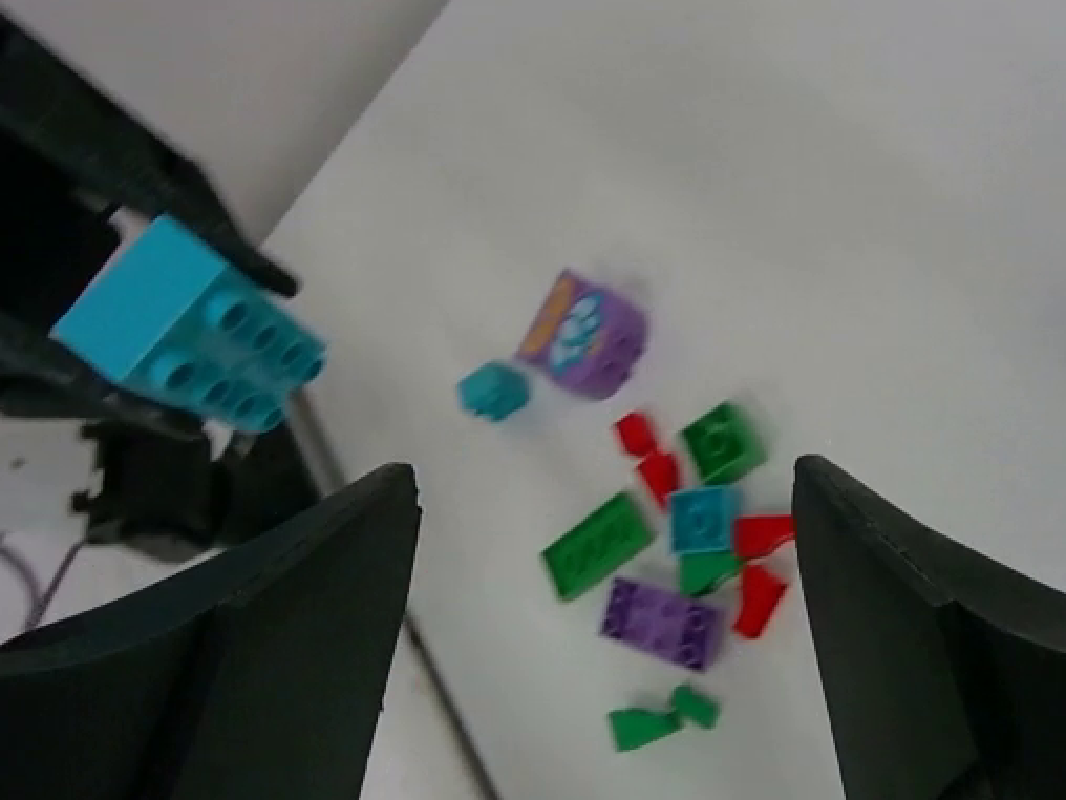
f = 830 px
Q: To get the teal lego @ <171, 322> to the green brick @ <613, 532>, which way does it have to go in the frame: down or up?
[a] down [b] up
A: [a] down
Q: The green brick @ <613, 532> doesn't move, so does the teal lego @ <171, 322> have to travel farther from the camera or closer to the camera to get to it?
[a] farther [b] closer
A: [a] farther
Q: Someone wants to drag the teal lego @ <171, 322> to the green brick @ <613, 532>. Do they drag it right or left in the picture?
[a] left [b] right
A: [b] right
